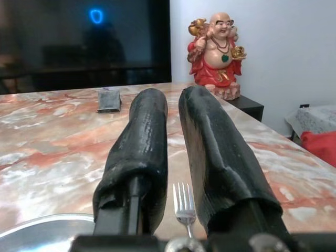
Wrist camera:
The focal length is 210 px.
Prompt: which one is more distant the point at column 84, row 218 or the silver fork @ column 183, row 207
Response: The silver fork @ column 183, row 207.

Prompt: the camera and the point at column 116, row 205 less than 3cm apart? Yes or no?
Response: No.

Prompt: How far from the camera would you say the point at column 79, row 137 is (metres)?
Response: 0.450m.

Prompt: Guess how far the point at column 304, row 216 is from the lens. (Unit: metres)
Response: 0.248m.

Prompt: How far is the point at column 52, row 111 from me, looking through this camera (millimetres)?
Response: 616mm.

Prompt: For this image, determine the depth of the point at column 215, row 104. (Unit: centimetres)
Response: 8.1cm.

